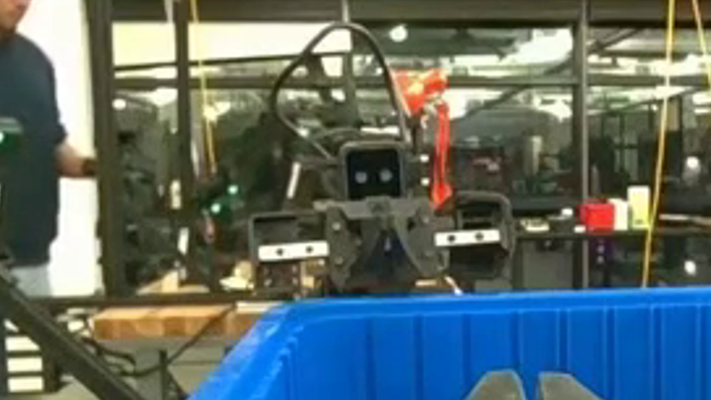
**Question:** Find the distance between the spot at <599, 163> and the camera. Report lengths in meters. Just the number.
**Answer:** 5.78

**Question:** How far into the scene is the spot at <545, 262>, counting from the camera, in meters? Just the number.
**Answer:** 5.89

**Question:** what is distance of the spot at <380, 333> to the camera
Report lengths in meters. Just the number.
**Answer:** 0.57

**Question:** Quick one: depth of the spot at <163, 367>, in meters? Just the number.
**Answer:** 1.95

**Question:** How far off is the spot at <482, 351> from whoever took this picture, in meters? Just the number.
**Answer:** 0.57

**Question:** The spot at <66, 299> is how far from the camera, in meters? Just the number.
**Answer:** 2.14

